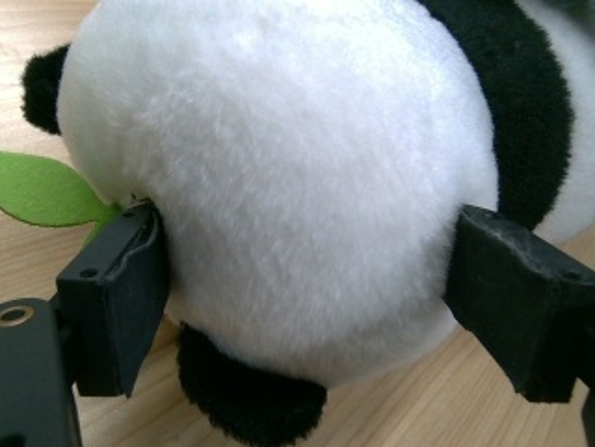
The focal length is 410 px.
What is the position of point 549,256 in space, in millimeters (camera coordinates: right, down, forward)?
(45, 6, 76)

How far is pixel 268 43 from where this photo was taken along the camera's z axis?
8.3 cm

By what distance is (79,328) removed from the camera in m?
0.07

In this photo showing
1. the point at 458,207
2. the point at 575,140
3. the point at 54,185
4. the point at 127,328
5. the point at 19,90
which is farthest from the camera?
the point at 19,90

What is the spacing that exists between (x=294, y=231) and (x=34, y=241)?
0.366ft

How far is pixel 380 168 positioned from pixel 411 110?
0.02 m

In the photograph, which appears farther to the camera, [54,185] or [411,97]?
[54,185]

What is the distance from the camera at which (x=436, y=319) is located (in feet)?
0.33

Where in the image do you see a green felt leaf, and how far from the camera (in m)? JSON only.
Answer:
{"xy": [32, 187], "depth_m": 0.156}

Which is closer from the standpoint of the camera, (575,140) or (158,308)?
(158,308)

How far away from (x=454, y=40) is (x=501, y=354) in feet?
0.27

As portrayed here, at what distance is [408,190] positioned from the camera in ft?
0.28

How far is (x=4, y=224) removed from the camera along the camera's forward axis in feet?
0.47

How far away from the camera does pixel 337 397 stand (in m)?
0.15

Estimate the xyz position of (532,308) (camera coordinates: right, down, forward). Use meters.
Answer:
(0.040, 0.015, 0.072)

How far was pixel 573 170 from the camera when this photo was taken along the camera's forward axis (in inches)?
5.20

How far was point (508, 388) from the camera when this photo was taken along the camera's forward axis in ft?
0.59

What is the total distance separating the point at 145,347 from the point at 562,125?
0.429 ft
